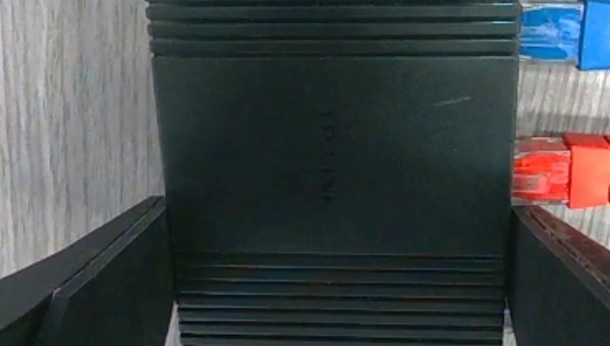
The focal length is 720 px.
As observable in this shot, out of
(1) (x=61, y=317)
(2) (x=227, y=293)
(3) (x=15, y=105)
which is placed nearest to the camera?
(1) (x=61, y=317)

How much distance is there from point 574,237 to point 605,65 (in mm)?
36

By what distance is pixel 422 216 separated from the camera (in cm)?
13.1

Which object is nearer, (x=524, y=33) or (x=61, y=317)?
(x=61, y=317)

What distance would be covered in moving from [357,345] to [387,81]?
0.05 metres

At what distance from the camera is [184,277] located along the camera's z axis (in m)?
0.14

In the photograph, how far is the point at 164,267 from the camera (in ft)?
0.46

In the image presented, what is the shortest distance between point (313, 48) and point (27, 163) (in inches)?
3.20

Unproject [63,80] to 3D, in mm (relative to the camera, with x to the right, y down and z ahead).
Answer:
(-53, -21, 159)

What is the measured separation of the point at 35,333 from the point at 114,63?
3.20 inches

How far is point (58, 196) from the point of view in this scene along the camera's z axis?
6.70 inches

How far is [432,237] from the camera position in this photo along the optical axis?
133 millimetres

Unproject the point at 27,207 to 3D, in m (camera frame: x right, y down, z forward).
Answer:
(-0.065, 0.008, 0.172)

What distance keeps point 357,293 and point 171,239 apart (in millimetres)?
37

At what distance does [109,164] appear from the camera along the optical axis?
16.5 centimetres

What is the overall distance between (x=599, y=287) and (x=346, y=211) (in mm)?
52

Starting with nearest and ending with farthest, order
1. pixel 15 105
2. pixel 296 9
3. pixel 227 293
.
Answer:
pixel 296 9, pixel 227 293, pixel 15 105

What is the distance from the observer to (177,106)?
0.13m

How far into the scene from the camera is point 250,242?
0.14m

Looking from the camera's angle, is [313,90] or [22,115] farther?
[22,115]

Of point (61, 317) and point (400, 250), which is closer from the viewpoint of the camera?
point (61, 317)

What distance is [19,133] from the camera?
0.542 ft

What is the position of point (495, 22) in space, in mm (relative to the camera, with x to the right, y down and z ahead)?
(32, -25, 118)
